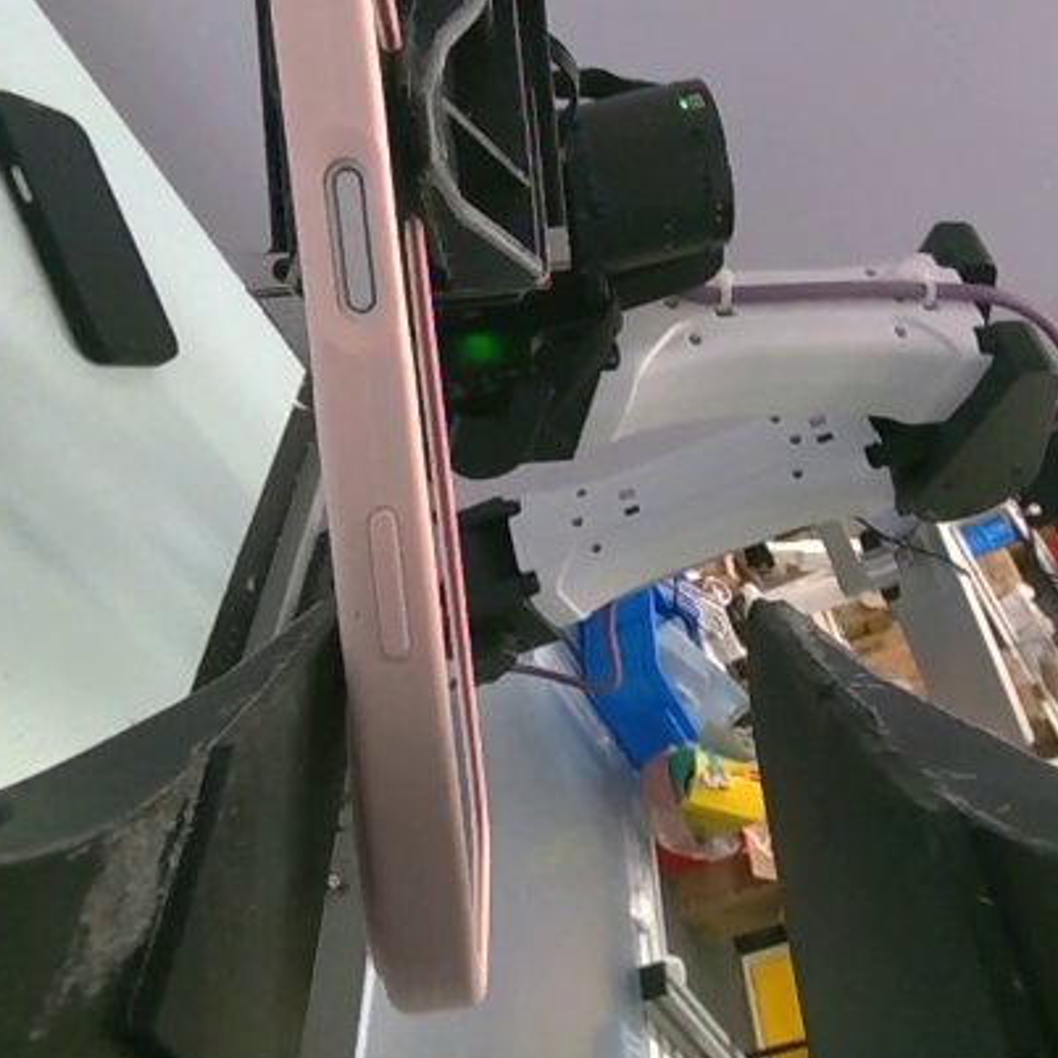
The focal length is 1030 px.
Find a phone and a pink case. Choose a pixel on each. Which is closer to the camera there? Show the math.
Phone: pixel (48, 161), depth ≈ 54.4 cm
Pink case: pixel (417, 772), depth ≈ 12.1 cm
Depths: 12.1 < 54.4
Closer to the camera: pink case
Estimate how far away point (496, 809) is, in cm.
76.0
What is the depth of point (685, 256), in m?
0.36
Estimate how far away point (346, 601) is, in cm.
12.2
